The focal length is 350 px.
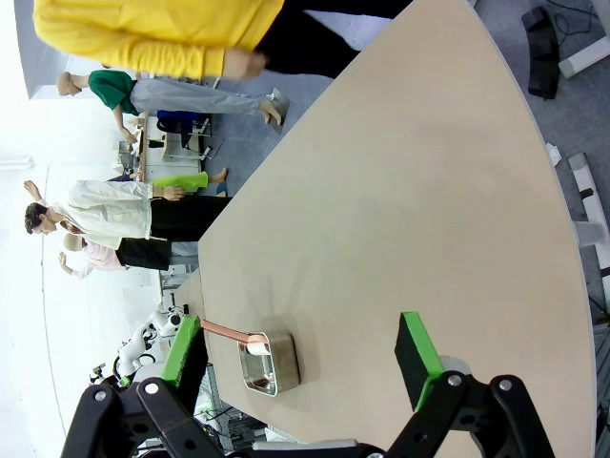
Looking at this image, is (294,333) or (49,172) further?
(49,172)

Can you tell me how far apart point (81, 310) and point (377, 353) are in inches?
214.79

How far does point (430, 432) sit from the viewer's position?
72mm

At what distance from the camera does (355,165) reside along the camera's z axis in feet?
1.56

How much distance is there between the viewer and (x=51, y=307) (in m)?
4.21

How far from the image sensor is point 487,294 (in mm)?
304

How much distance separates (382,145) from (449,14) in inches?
7.42

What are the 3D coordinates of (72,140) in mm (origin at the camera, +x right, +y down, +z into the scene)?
(-3564, -1455, 4311)

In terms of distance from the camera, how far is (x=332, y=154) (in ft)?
1.71

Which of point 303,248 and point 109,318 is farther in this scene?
point 109,318

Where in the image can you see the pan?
[270, 363]

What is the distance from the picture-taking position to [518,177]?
27.3 centimetres

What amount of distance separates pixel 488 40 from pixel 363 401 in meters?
0.49

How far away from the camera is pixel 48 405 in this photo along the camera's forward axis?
12.871 feet

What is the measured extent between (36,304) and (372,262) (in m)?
5.65

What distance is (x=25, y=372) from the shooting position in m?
3.79

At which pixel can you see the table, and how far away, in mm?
(400, 191), 403 mm

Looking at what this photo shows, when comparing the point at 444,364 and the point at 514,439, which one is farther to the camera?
the point at 444,364

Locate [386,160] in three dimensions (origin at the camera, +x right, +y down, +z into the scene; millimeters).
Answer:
(102, -95, 422)
